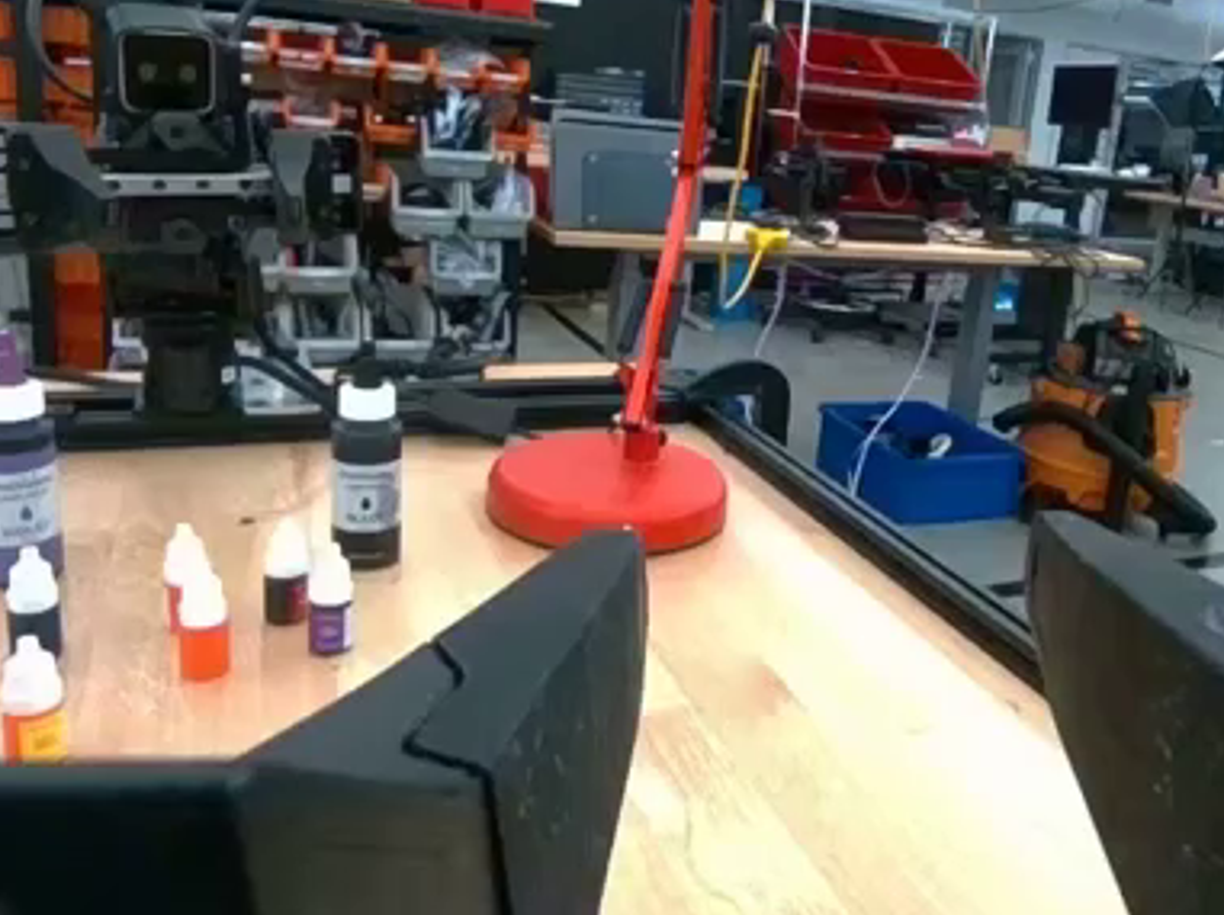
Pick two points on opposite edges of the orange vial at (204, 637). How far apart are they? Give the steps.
True size: about 4.3 cm
Edge pixels: (204, 573), (204, 679)
Size in pixels = 679 - 573 = 106 px
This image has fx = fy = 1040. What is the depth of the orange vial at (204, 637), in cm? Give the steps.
Depth = focal length * true size / size in pixels = 1040 * 4.3 / 106 = 42.2 cm
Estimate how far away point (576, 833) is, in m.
0.076
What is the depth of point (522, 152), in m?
2.558
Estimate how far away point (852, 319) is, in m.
5.334
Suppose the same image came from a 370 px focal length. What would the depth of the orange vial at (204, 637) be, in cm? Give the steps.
Depth = focal length * true size / size in pixels = 370 * 4.3 / 106 = 15.0 cm
